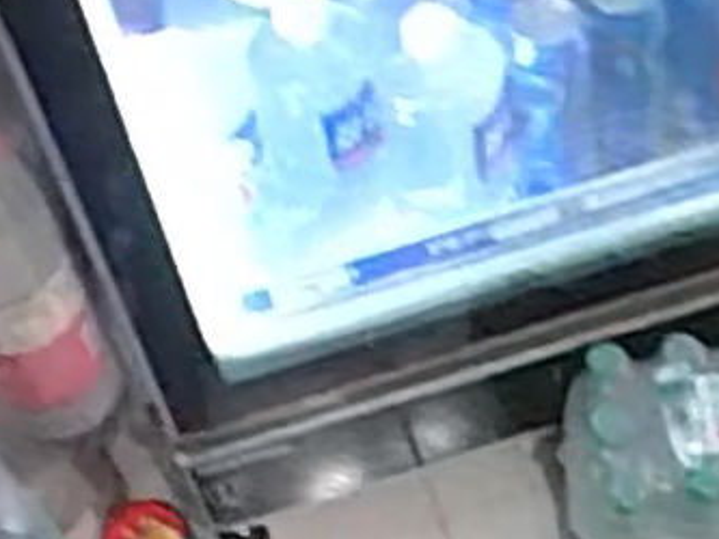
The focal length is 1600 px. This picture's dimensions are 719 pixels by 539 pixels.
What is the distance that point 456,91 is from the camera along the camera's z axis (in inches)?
45.81

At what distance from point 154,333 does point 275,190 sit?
14.5 cm

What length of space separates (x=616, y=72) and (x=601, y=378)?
237 millimetres

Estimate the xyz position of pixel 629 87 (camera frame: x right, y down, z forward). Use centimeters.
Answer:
(20.1, -13.7, 118.7)

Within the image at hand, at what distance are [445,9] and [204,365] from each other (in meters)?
0.313

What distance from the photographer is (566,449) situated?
123.7 cm

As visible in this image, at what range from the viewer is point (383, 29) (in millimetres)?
1168

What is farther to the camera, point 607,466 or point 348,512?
point 348,512

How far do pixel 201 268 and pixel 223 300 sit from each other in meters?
0.031

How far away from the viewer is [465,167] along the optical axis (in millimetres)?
1203

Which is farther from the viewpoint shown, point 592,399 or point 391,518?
point 391,518

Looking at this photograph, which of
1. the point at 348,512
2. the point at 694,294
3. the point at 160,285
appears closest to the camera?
the point at 160,285

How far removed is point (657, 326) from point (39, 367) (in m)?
0.488

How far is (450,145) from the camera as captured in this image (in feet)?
3.910

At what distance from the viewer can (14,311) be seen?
39.69 inches

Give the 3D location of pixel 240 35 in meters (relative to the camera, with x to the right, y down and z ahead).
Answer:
(-0.084, -0.168, 1.168)

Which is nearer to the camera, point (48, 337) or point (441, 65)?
point (48, 337)

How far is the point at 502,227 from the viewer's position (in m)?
1.234

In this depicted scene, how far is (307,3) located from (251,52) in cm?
5.4

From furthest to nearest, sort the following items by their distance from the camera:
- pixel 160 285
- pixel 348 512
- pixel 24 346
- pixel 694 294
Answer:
pixel 348 512
pixel 694 294
pixel 160 285
pixel 24 346

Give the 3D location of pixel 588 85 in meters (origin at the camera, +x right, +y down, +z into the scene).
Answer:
(0.171, -0.138, 1.191)

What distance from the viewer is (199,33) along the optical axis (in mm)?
1170

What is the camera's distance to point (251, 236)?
122.0 cm
